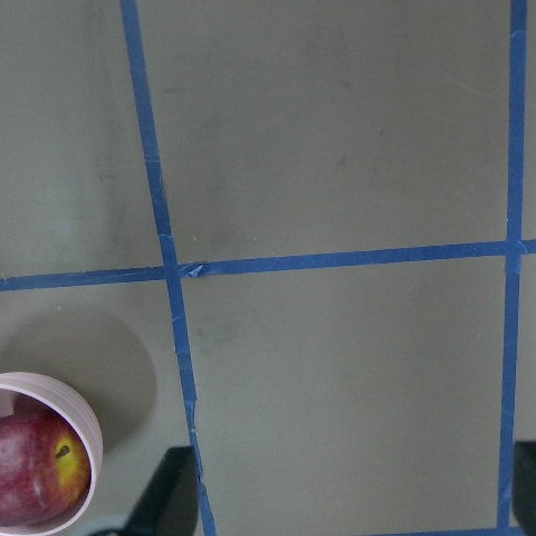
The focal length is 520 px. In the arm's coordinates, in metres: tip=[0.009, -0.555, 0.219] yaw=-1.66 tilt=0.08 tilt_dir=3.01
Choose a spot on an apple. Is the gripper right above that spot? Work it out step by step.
Apple: pixel (24, 466)
Spot straight below the gripper: (333, 298)
Offset right in the picture ≈ -0.196 m
Offset up in the picture ≈ -0.090 m
Picture right, in the arm's axes = (cos(yaw), sin(yaw)) = (cos(-1.66), sin(-1.66)) = (-0.089, -0.996)
Picture up, in the arm's axes = (-sin(yaw), cos(yaw)) = (0.996, -0.089)
Move = offset right × picture right + offset up × picture up = -0.196 × (-0.089, -0.996) + (-0.090) × (0.996, -0.089) = (-0.072, 0.203) m
Target = tip + move = (0.009, -0.555) + (-0.072, 0.203) = (-0.063, -0.352) m
Distance to move = √((-0.072)² + 0.203²) = 0.215 m
Lined up (within 0.02 m)? 0.215 ≥ 0.02, so no
